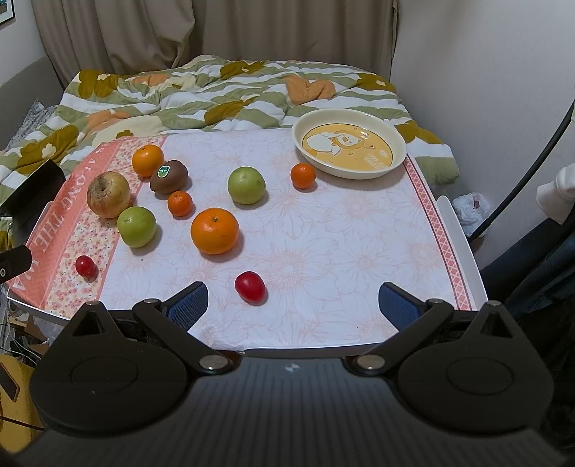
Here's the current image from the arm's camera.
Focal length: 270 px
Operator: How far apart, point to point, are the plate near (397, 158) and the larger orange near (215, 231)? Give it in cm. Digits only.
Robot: 32.4
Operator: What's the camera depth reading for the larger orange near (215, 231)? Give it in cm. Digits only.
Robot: 29.8
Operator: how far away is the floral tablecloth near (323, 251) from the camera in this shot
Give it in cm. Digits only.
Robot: 33.1
